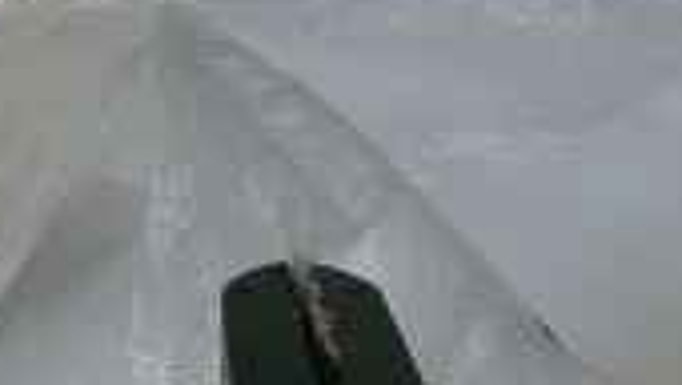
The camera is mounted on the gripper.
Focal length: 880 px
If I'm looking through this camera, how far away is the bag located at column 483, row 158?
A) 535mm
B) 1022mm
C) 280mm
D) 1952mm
C
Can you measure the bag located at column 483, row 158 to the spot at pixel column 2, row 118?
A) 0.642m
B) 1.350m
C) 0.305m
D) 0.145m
D
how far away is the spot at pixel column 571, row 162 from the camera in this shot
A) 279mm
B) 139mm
A
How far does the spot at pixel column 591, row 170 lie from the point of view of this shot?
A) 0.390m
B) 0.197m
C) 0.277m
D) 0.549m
C
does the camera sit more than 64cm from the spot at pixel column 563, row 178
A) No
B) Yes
A
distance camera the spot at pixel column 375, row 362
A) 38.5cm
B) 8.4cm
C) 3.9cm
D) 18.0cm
B
